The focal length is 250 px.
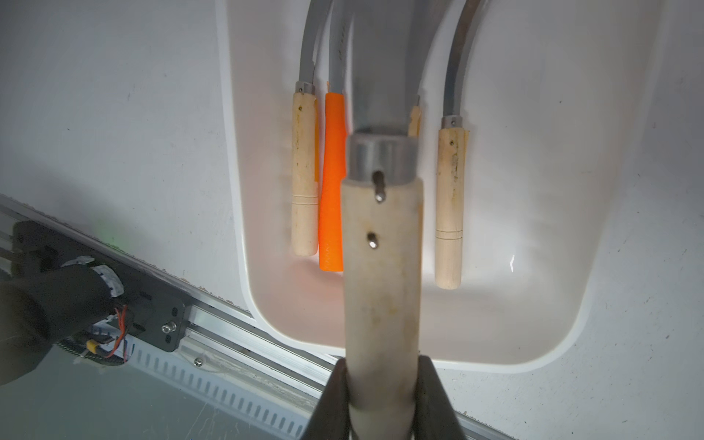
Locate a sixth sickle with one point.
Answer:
(381, 266)

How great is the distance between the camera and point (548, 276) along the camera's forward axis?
0.630 feet

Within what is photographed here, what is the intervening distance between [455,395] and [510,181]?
0.22 m

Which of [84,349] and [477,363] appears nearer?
[477,363]

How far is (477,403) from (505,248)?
0.549 feet

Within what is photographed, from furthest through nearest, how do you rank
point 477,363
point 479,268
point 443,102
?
point 479,268
point 443,102
point 477,363

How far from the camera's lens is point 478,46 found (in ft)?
0.64

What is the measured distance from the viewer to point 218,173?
23.4cm

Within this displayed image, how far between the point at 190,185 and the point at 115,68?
0.370 feet

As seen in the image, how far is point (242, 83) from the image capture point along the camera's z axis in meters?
0.17

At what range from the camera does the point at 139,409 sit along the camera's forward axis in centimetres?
30.6

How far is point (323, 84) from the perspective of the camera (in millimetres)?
207

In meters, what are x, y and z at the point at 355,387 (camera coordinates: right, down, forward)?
(-0.002, 0.041, 0.068)

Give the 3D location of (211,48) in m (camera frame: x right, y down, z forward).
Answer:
(-0.130, -0.143, 0.211)

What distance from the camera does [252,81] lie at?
175 mm

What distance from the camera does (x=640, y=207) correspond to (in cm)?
21.0

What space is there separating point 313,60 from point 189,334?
29.7 centimetres

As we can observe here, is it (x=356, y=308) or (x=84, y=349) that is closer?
(x=356, y=308)
